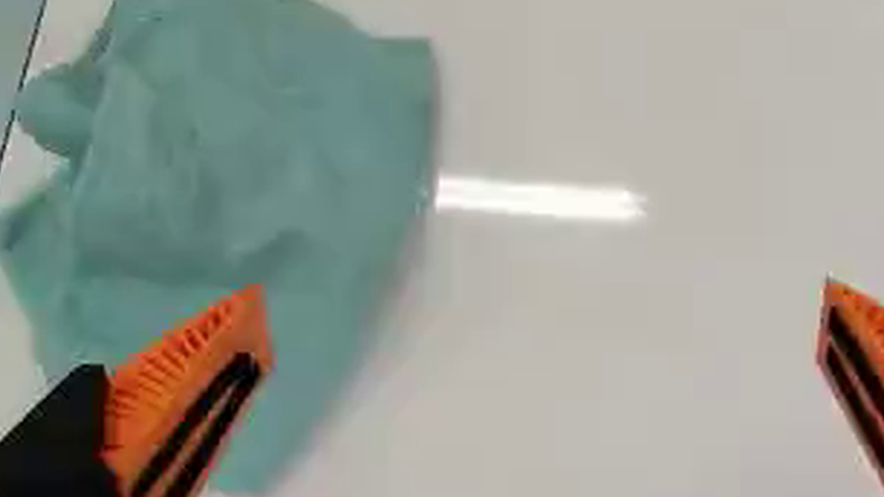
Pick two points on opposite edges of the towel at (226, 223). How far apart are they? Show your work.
Physical size ~ 17.0 cm
Edge pixels: (34, 141), (384, 291)
Size in the image = sqrt((384 - 34)**2 + (291 - 141)**2) = 381 px
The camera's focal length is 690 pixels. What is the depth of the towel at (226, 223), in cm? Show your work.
Distance = focal length * physical size / size in the image = 690 * 17.0 / 381 = 30.8 cm
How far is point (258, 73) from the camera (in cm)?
31.8
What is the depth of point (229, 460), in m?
0.286
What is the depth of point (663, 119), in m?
0.346
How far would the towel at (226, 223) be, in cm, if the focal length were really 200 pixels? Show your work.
Distance = focal length * physical size / size in the image = 200 * 17.0 / 381 = 8.9 cm
